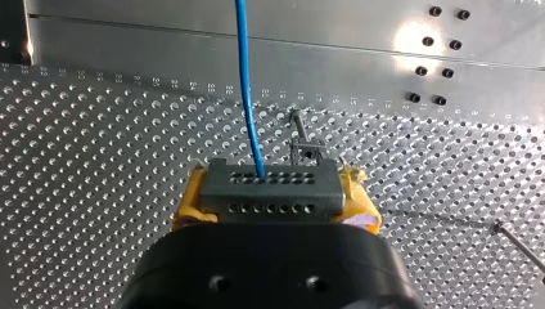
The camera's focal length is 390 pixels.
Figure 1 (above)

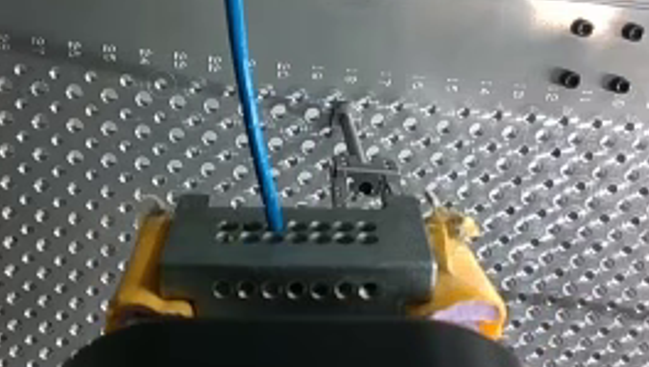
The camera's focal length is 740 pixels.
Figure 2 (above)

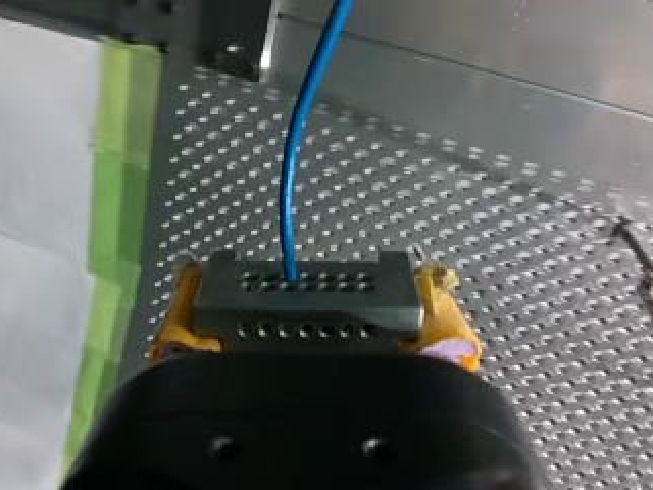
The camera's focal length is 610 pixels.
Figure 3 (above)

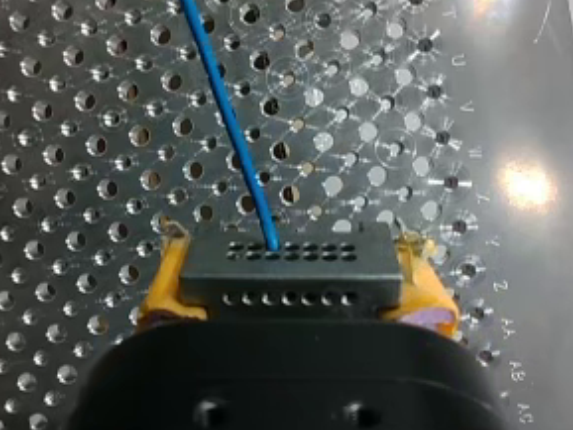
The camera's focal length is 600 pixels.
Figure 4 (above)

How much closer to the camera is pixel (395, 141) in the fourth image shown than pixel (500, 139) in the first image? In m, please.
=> 0.198 m
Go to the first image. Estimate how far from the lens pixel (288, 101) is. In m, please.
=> around 0.456 m
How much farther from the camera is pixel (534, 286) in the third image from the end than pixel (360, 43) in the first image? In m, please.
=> 0.077 m
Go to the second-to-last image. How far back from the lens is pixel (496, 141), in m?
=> around 0.475 m
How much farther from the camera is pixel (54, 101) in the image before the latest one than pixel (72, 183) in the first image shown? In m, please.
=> 0.079 m
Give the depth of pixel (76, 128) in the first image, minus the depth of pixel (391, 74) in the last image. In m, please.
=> 0.199 m
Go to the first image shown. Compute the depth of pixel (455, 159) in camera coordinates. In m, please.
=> around 0.482 m
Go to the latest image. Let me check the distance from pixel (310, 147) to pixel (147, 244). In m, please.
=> around 0.089 m
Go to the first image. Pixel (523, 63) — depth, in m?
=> around 0.439 m
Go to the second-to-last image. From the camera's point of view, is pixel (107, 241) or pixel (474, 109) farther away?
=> pixel (107, 241)
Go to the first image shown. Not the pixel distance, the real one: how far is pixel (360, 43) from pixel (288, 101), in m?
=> around 0.102 m
